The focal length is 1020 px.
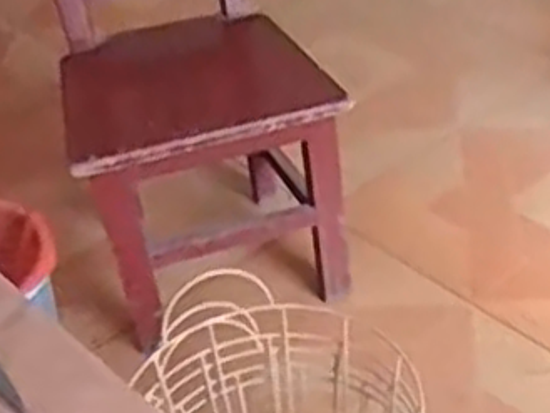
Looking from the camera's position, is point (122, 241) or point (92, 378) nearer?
point (92, 378)

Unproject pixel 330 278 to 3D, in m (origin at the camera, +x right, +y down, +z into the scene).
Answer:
(0.069, 0.090, 1.270)

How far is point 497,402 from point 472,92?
2.154ft

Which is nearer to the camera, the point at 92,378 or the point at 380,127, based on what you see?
the point at 92,378

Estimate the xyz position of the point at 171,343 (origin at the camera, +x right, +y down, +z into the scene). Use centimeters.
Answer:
(-9.5, 12.6, 94.4)

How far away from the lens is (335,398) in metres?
1.009

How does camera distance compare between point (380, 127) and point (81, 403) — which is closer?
point (81, 403)

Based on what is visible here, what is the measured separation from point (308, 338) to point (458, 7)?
4.315 ft

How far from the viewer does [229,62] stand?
1.340 m

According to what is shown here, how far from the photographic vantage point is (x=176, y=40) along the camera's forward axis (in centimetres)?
133.8

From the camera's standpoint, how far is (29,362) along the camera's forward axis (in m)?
0.680

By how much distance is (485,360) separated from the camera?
1.222 m

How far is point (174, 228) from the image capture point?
4.927 feet

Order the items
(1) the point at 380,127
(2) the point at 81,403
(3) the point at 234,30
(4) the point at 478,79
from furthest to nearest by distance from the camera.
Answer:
(4) the point at 478,79, (1) the point at 380,127, (3) the point at 234,30, (2) the point at 81,403

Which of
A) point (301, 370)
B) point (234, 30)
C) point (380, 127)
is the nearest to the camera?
point (301, 370)

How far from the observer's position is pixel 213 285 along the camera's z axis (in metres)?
0.934

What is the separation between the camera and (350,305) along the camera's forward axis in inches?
51.03

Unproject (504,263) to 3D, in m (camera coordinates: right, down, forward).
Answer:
(0.315, 0.077, 1.378)

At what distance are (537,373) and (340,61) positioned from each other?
689 millimetres

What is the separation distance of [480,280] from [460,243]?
0.221 ft

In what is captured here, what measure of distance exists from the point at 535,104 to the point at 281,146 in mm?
629

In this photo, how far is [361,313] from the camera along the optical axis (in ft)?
4.239

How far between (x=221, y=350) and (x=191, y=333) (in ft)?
0.129
